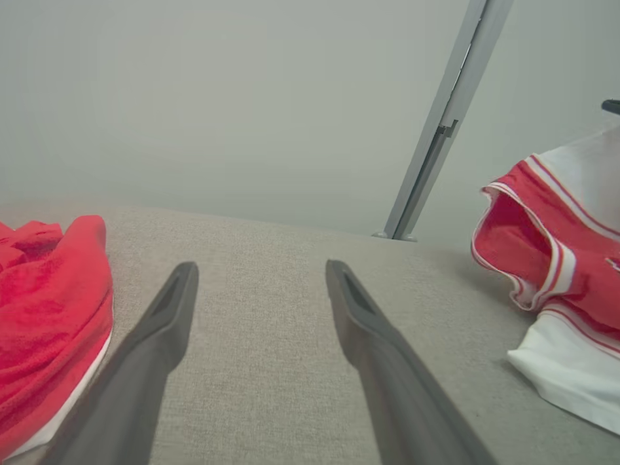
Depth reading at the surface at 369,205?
734 mm
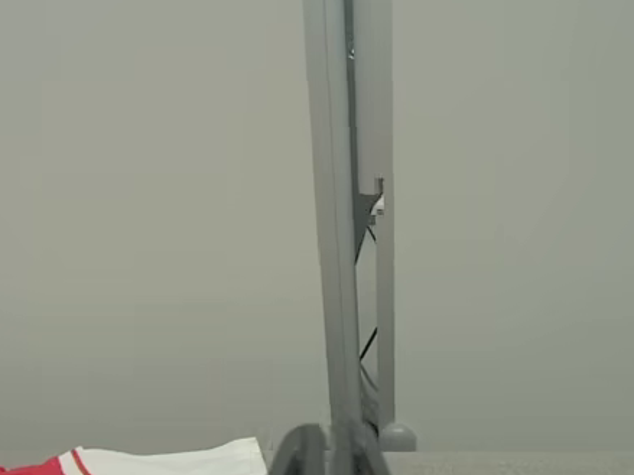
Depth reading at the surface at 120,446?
760 mm
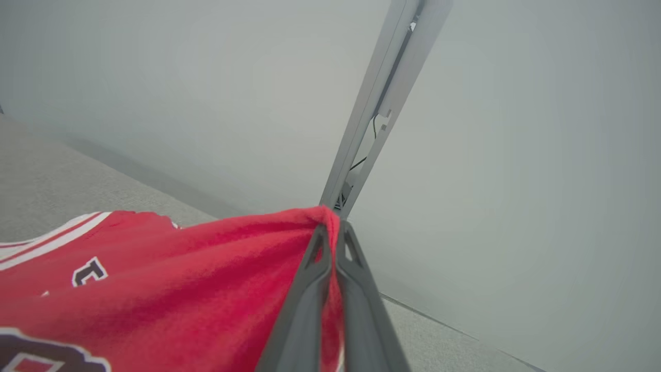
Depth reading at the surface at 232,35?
417 mm
